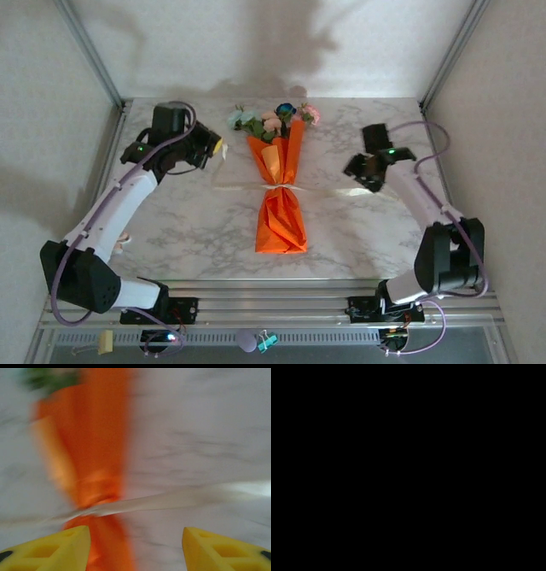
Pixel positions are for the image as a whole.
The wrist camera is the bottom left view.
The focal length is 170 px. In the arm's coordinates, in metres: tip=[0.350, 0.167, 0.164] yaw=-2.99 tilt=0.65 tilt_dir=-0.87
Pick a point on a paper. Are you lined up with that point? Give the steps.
Paper: at (95, 439)
Spot straight below the gripper: (177, 508)
Error right in the image ≈ -0.111 m
Error up in the image ≈ 0.099 m
Image right, in the arm's axes = (cos(yaw), sin(yaw)) = (cos(-2.99), sin(-2.99)) = (-0.989, -0.151)
Image up, in the arm's axes = (-sin(yaw), cos(yaw)) = (0.151, -0.989)
Move = error right × image right + error up × image up = -0.111 × (-0.989, -0.151) + 0.099 × (0.151, -0.989) = (0.125, -0.081) m
Goal = tip + move = (0.350, 0.167) + (0.125, -0.081) = (0.475, 0.086) m
Distance to move = √(0.125² + (-0.081)²) = 0.149 m
Lined up (within 0.02 m)? 0.149 ≥ 0.02, so no
